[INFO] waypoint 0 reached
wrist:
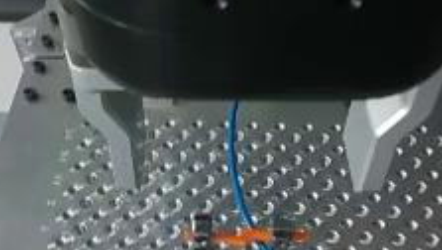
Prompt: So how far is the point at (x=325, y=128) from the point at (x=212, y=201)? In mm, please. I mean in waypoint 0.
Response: 103

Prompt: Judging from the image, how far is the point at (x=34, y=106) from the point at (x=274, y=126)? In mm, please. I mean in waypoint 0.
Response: 181

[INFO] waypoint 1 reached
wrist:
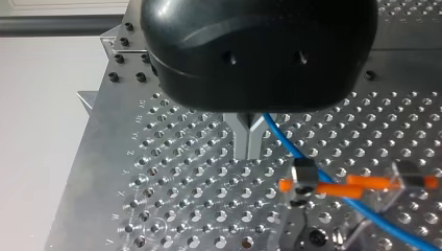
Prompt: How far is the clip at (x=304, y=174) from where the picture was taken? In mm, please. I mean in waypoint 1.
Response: 78

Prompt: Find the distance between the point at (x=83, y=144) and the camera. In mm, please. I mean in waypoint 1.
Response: 294

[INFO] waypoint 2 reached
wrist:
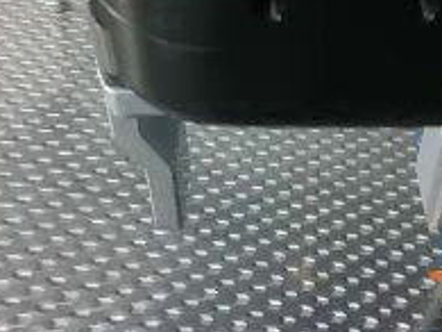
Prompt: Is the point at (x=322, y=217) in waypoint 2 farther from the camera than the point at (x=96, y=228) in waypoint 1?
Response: Yep

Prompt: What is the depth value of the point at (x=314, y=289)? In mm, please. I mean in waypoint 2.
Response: 431

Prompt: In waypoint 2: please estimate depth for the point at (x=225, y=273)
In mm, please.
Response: 433

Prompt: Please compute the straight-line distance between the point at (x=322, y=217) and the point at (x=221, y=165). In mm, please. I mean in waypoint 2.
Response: 86

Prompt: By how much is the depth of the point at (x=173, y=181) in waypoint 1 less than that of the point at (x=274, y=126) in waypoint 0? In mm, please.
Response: 170

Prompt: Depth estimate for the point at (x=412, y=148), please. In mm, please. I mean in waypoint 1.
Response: 281

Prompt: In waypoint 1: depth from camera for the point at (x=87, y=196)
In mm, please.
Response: 262

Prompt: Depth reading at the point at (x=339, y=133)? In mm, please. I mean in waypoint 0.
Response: 432

